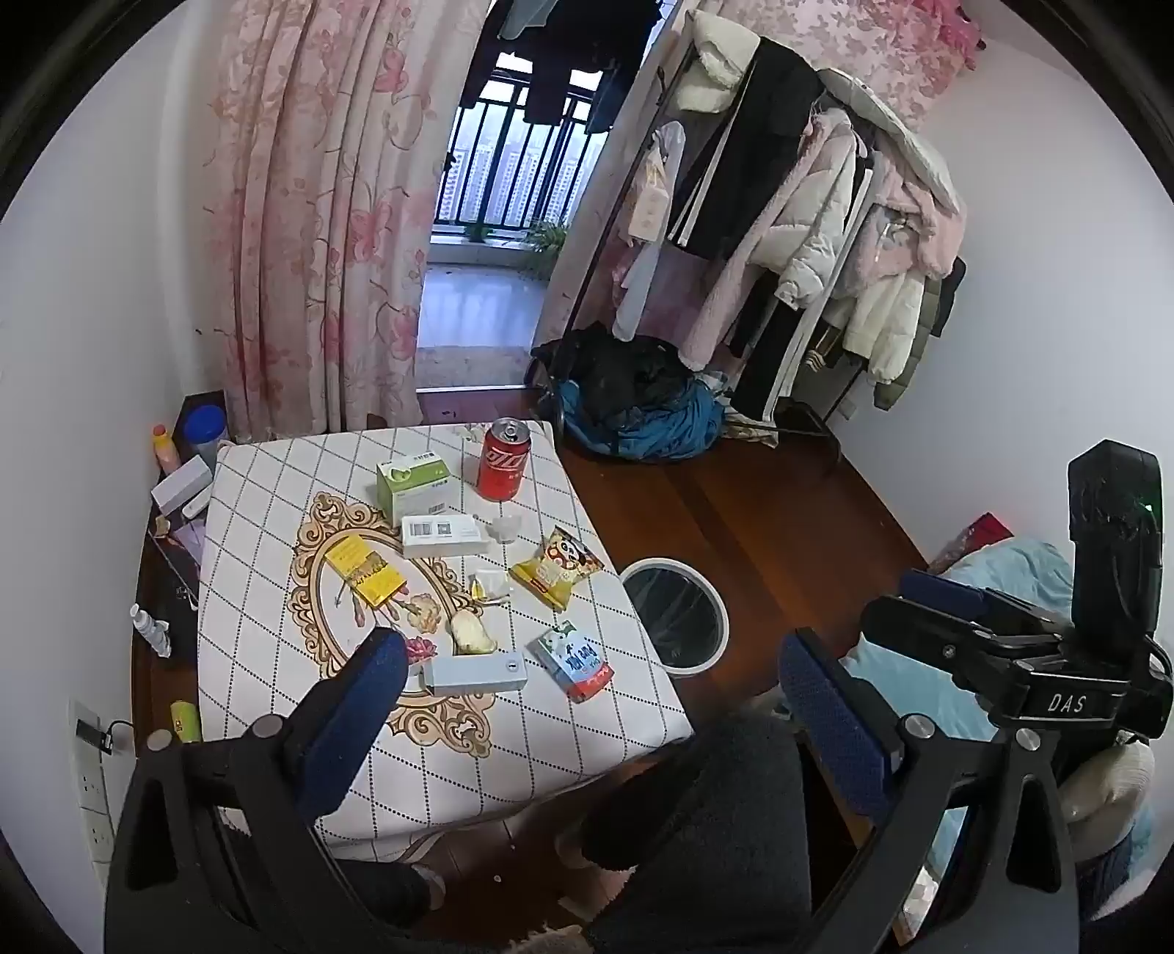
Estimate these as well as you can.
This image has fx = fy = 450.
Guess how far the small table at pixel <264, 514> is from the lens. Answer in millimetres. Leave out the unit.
494
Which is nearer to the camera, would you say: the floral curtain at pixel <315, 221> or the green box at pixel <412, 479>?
green box
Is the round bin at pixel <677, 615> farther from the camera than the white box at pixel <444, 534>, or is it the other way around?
round bin
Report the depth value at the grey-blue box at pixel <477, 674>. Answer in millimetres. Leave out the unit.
437
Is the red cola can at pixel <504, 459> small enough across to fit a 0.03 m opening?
No.
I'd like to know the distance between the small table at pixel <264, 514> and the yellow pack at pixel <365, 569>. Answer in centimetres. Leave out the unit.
18.2
